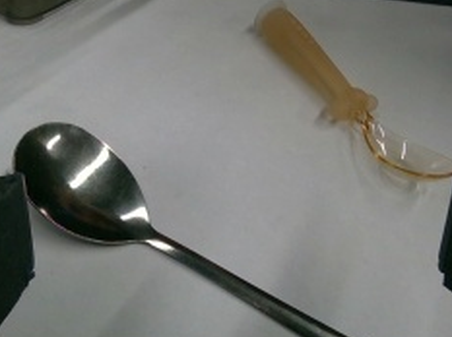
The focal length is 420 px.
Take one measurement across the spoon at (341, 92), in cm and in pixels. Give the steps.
True span ≈ 12.4 cm
Endpoints: (258, 16), (435, 178)
Apparent span = √((435 - 258)² + (178 - 16)²) = 240 px
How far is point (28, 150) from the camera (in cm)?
14.0
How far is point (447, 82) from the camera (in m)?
0.235
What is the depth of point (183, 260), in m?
0.143
